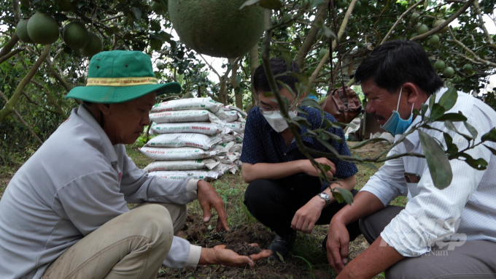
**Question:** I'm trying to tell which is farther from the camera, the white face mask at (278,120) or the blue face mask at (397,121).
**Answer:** white face mask

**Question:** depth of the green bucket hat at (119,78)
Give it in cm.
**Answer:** 167.5

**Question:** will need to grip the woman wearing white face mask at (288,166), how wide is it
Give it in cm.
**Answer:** 48.4

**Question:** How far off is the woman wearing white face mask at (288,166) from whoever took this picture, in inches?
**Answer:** 82.2

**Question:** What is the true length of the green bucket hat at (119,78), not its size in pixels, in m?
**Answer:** 0.380

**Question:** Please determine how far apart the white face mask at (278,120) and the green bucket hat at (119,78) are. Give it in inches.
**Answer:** 27.9

